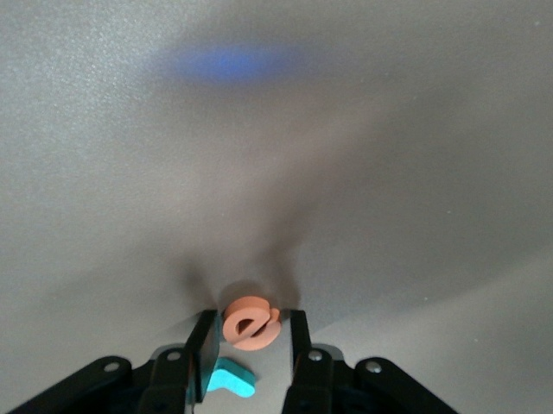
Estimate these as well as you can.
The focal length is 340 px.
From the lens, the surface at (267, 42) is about 11.4 cm away.
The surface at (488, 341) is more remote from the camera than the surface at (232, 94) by 6.1 cm.
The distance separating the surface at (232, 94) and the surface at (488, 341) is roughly 18.4 cm.
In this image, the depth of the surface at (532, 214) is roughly 15.1 cm.
